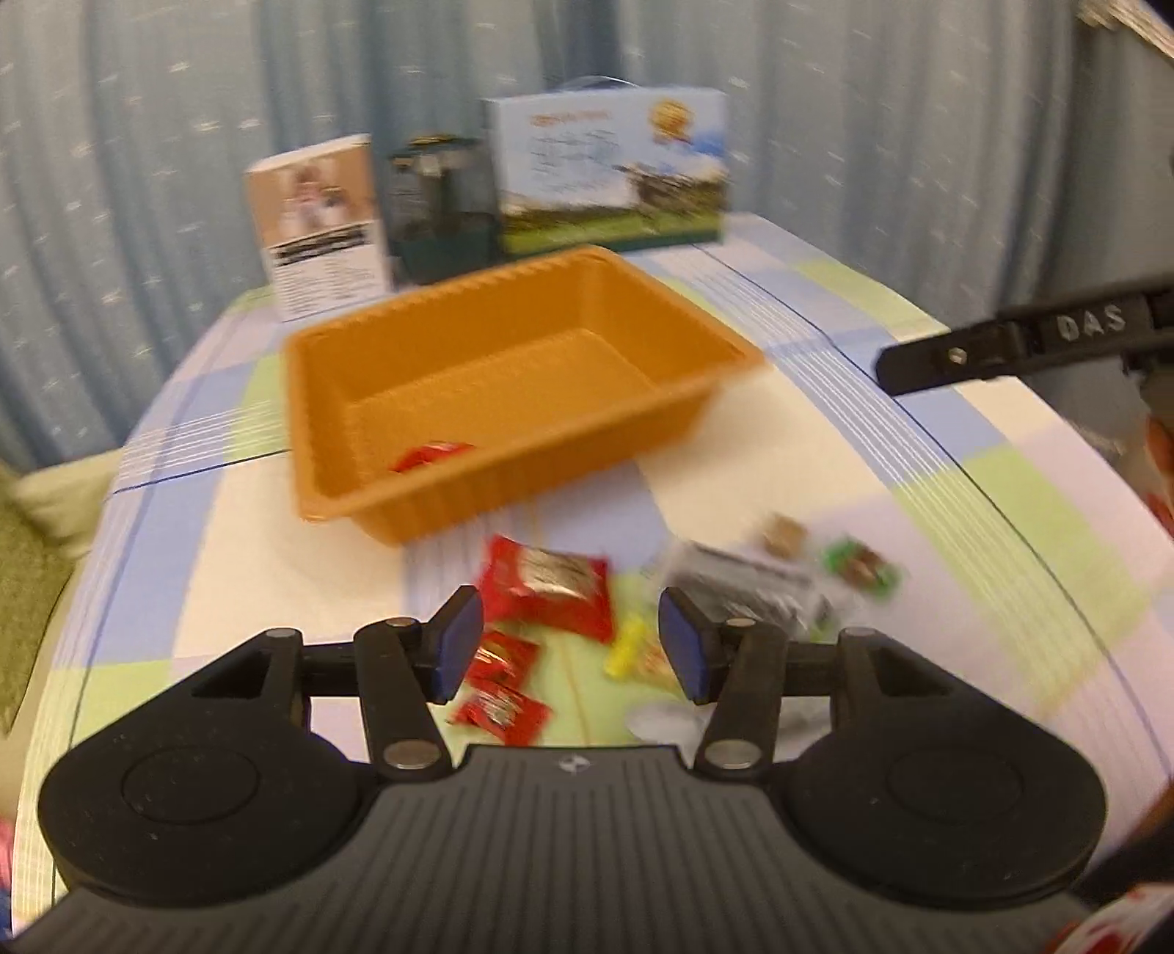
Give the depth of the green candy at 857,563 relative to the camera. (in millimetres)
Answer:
roughly 251 millimetres
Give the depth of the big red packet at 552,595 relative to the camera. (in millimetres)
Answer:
roughly 234 millimetres
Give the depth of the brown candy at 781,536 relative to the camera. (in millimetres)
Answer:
roughly 273 millimetres
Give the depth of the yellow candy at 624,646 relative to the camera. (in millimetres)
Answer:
roughly 232 millimetres
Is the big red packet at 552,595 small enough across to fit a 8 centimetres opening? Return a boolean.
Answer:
true
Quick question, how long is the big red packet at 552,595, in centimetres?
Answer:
roughly 6.1 centimetres
